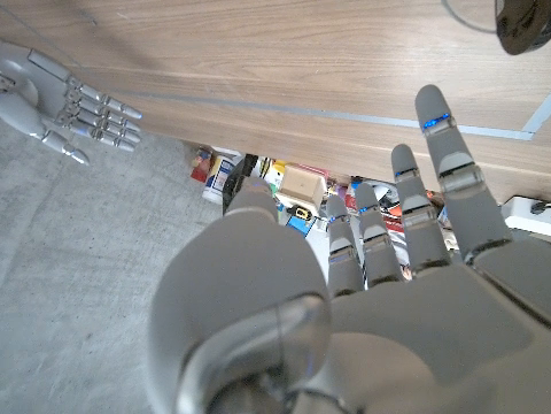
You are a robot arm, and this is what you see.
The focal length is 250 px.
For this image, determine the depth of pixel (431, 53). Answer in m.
Roughly 0.298 metres.
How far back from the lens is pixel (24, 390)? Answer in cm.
Somewhere near 104.5 centimetres.
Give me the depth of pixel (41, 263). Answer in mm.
About 1013 millimetres from the camera.
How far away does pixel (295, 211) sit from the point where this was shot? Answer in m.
0.908 metres from the camera.
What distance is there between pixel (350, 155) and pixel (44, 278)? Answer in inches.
Somewhere around 44.7 inches.
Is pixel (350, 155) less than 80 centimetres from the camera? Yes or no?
yes
